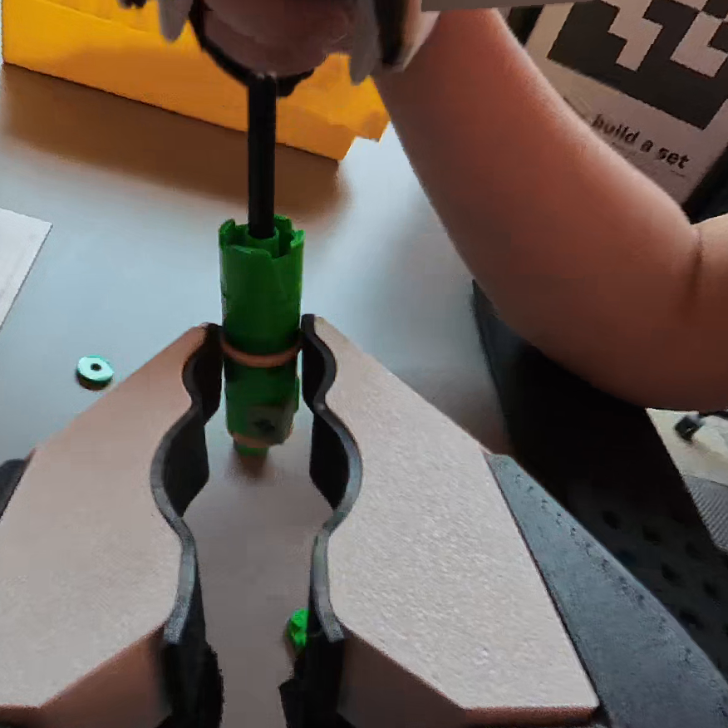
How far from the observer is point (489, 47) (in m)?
0.297

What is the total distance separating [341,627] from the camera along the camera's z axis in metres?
0.071

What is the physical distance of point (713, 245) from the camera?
1.189 feet

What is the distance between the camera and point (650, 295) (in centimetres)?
35.4

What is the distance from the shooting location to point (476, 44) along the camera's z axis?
29.4 cm

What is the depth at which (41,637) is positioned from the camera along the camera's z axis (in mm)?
65

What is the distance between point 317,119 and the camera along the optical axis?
0.522 metres
